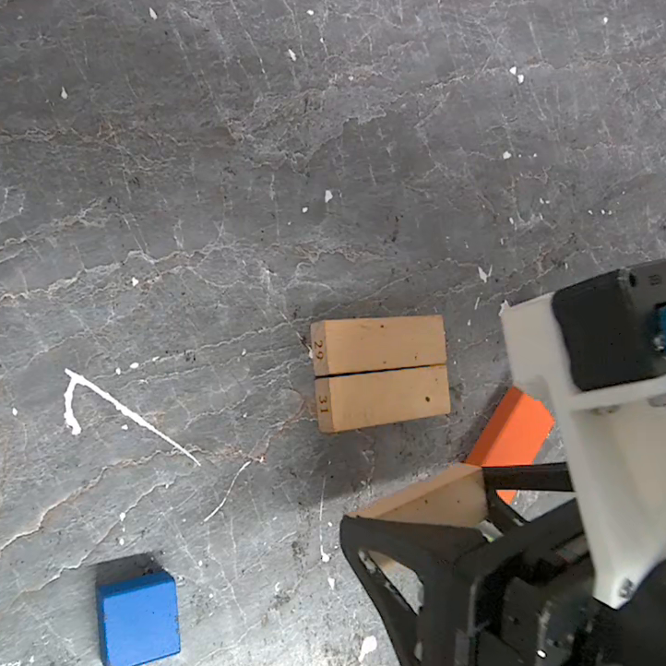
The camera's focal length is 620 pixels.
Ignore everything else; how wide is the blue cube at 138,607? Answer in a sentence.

It measures about 3.0 centimeters.

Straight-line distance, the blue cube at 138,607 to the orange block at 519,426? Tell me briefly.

About 22.7 centimeters.

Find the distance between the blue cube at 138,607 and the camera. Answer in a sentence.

It's roughly 25.1 centimeters from the lens.

